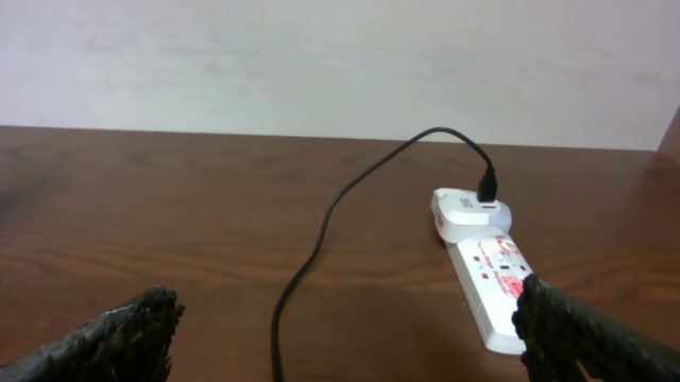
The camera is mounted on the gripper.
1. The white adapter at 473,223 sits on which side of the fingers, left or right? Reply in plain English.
To line up with the white adapter at 473,223, the gripper must shift right.
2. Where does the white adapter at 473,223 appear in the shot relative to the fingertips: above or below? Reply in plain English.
In the shot, the white adapter at 473,223 is above the fingertips.
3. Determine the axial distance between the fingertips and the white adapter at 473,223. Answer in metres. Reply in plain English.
The along-axis distance from the fingertips to the white adapter at 473,223 works out to 0.215 m.
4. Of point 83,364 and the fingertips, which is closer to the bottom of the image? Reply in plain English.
Point 83,364 is closer to the bottom edge than the fingertips.
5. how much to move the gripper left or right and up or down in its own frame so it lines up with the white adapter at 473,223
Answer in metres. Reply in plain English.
Aligning the claw with the white adapter at 473,223 in the tool frame takes 0.129 m to the right and 0.095 m down.
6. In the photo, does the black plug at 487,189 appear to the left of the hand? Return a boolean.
False
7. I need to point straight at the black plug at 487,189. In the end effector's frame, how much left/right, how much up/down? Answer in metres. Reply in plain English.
Aligning the claw with the black plug at 487,189 in the tool frame takes 0.145 m to the right and 0.068 m down.
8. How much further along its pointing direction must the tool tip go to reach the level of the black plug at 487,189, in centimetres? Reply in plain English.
The remaining forward travel before the fingers are even with the black plug at 487,189 is 23.5 cm.
